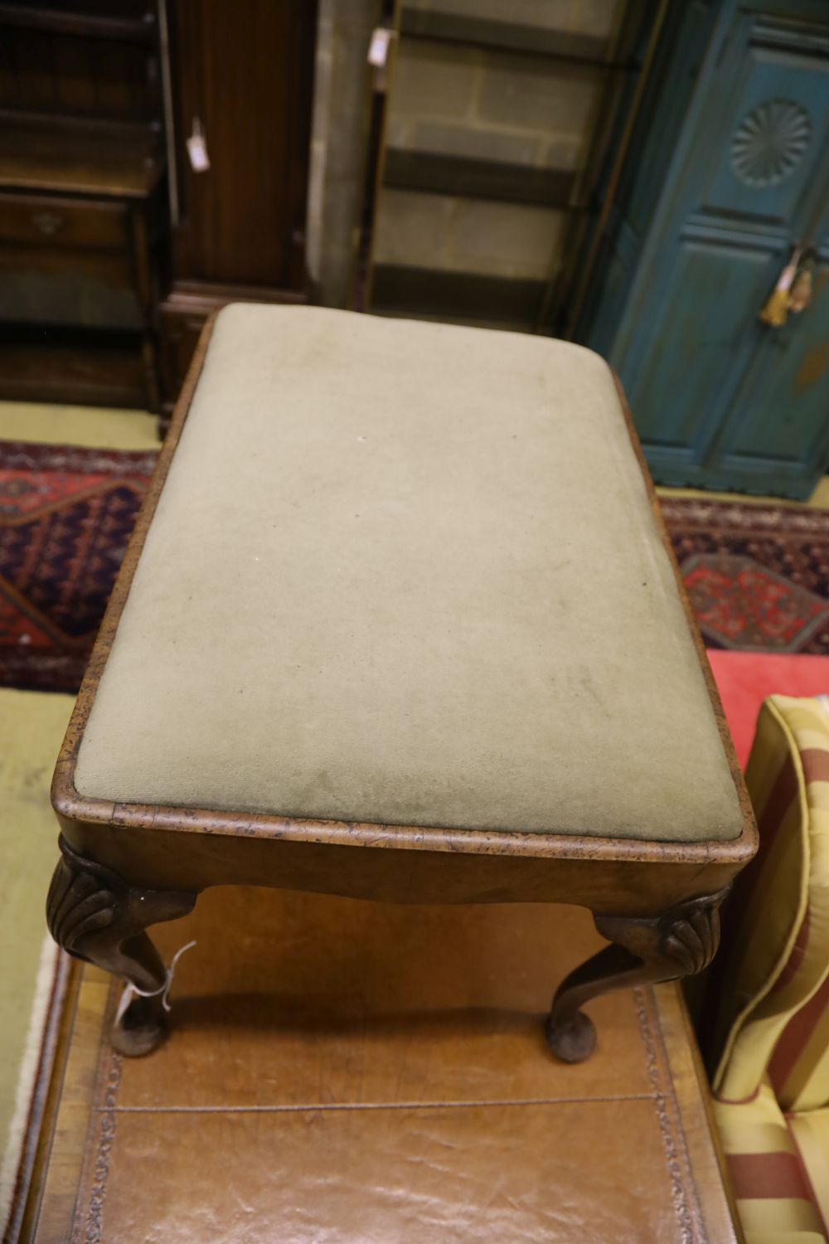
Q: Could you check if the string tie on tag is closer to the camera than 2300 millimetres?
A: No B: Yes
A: B: Yes
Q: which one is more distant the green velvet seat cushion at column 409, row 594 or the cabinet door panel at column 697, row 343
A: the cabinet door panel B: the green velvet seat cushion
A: A: the cabinet door panel
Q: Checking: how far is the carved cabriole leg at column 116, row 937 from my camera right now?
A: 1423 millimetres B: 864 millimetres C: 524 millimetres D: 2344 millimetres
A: B: 864 millimetres
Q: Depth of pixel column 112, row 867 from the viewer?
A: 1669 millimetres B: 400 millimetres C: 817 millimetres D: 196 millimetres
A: C: 817 millimetres
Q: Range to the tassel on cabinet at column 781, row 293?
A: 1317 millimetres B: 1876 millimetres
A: B: 1876 millimetres
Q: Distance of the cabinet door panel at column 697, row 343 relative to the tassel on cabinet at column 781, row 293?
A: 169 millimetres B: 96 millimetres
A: A: 169 millimetres
